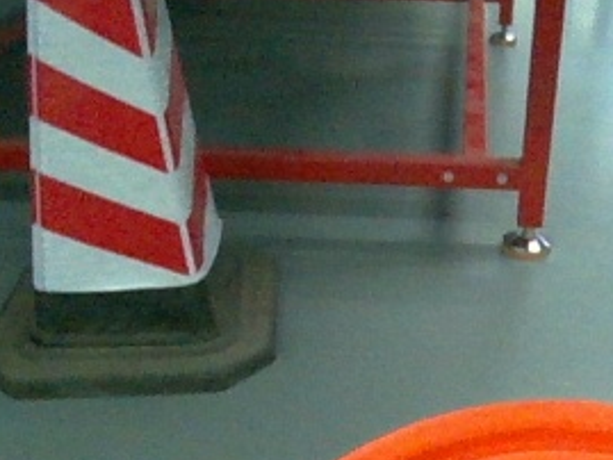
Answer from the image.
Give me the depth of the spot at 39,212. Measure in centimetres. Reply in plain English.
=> The depth of the spot at 39,212 is 112.6 cm.
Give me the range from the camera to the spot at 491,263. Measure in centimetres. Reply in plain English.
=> From the viewpoint of this photo, the spot at 491,263 is 140.0 cm away.
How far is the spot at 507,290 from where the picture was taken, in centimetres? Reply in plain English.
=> The spot at 507,290 appears at a camera distance of 132.0 cm.
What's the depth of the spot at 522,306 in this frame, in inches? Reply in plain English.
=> The distance from the camera to the spot at 522,306 is 50.2 in.
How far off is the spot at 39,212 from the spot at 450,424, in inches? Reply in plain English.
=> distance from the spot at 450,424 to the spot at 39,212 is roughly 43.4 in
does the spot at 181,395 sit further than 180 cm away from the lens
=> no
